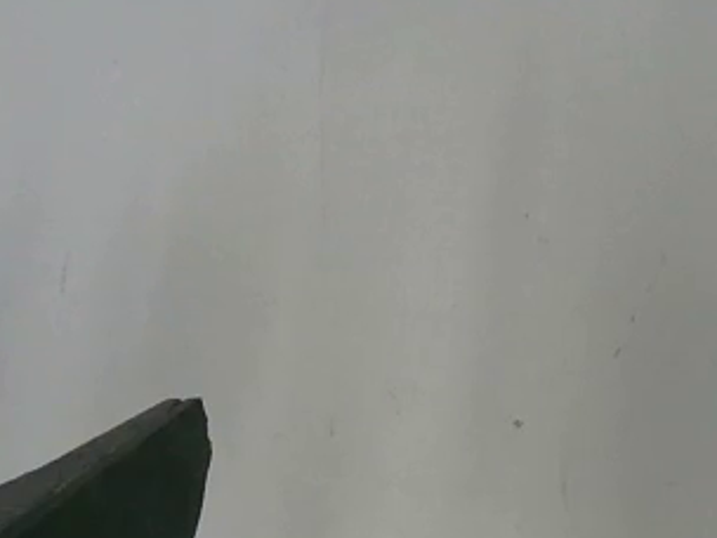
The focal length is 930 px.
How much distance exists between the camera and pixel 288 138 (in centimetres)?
54.0

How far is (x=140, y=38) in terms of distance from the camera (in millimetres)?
635

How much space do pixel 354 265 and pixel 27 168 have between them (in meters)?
0.298

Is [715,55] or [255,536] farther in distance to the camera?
[255,536]

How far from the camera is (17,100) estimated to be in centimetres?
69.7

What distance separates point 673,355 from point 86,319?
37.8 centimetres

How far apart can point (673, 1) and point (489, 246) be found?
0.143 m

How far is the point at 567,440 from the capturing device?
40.0cm

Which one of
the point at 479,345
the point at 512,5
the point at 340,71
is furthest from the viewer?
the point at 340,71

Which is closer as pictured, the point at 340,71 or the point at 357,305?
the point at 357,305

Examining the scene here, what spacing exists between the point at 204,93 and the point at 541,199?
0.248 m

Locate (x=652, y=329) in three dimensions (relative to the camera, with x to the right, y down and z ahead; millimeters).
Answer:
(128, 26, 389)

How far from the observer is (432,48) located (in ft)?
1.623

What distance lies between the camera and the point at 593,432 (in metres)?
0.394

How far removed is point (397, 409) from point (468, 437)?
4.3cm

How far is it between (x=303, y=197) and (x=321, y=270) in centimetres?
4.6

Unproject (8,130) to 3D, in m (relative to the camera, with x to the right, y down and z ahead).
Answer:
(-0.246, -0.097, 0.696)

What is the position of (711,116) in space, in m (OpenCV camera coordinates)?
(0.156, -0.067, 0.395)

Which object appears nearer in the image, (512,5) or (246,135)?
(512,5)

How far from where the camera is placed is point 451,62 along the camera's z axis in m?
0.485

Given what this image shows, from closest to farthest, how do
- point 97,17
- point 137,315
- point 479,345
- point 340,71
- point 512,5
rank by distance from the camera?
point 479,345, point 512,5, point 340,71, point 137,315, point 97,17

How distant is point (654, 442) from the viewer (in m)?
0.377

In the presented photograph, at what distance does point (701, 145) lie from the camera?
15.52 inches
